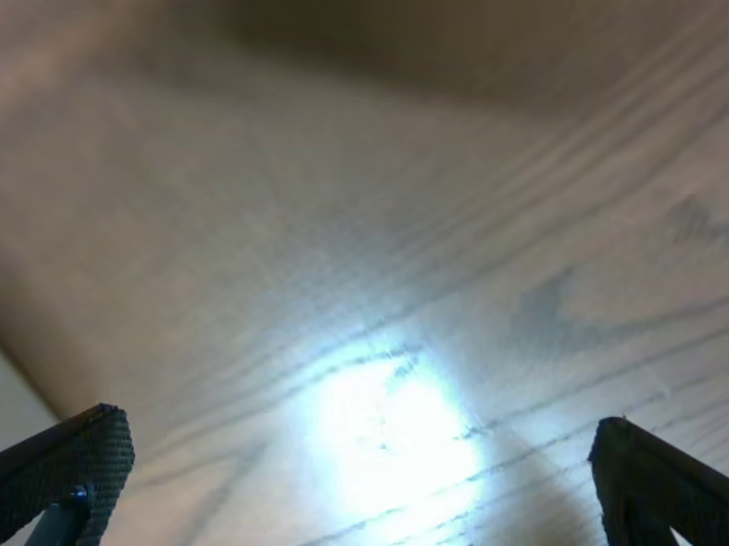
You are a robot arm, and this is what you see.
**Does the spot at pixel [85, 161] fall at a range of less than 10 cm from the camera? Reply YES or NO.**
NO

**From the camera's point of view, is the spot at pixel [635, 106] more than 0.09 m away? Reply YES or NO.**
YES

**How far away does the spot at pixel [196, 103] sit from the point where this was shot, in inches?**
Estimated at 7.9 in.

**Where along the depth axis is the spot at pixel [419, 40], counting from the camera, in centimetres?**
Roughly 19.3 cm from the viewpoint.

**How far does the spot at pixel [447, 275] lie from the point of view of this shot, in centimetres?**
The spot at pixel [447, 275] sits about 21.4 cm away.

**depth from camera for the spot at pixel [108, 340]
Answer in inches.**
8.8 in or so.

